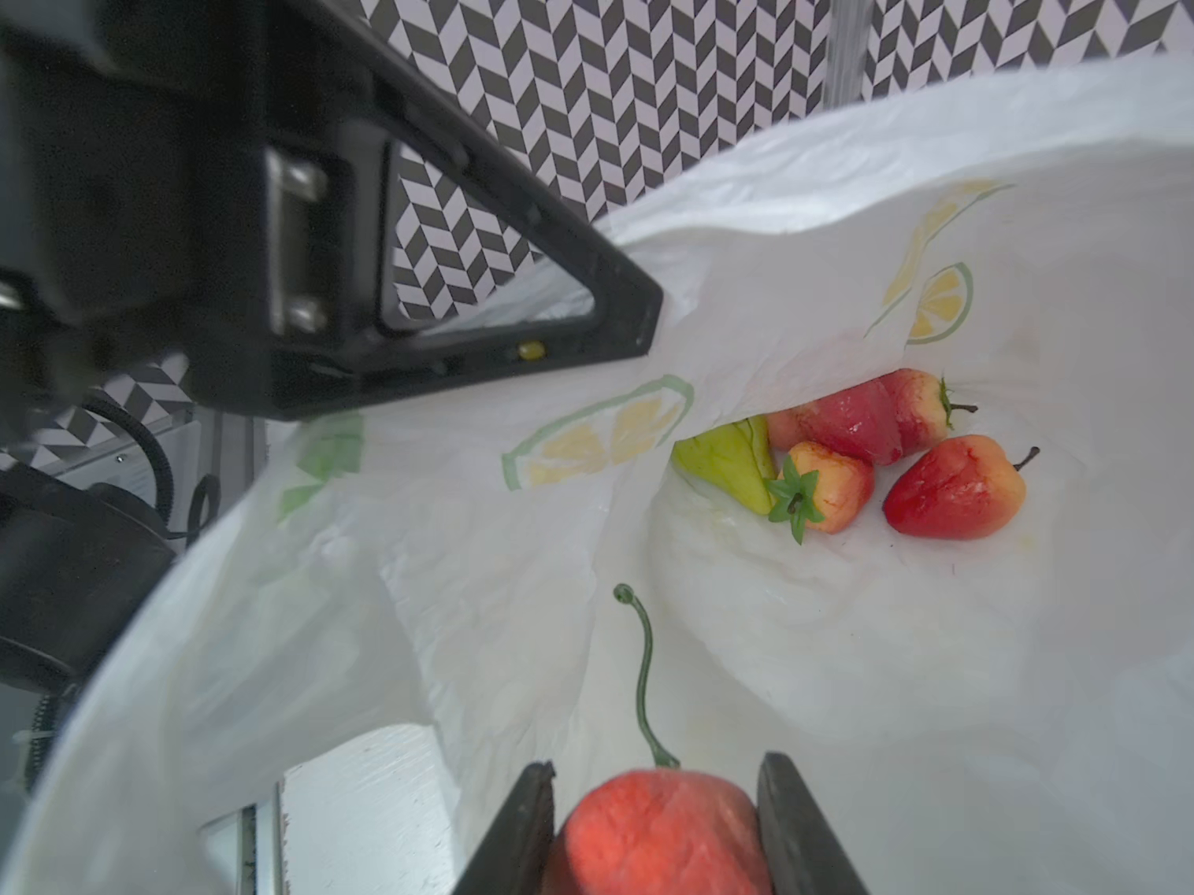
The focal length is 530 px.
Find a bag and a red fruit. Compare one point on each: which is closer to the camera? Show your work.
Bag: pixel (1051, 706), depth: about 26.0 cm
Red fruit: pixel (961, 493), depth: about 30.3 cm
Comparison: 26.0 < 30.3
Closer to the camera: bag
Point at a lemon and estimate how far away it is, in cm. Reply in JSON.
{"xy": [620, 427], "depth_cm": 14.5}
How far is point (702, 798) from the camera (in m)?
0.081
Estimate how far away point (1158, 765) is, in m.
0.240
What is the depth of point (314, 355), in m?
0.101
